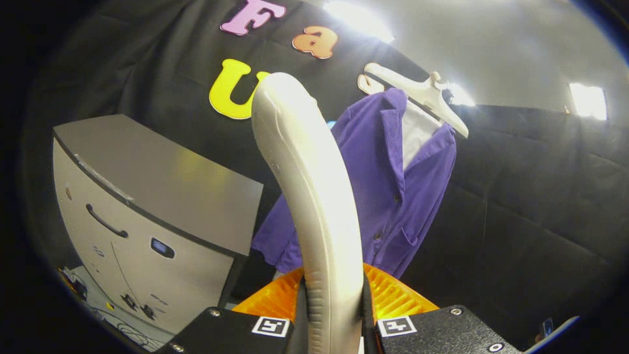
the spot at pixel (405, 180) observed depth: 47 centimetres.
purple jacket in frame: Yes.
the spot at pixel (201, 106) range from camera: 86 centimetres.
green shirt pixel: Not in this picture.
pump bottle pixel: Not in view.
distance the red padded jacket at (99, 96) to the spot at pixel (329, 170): Red padded jacket not found.
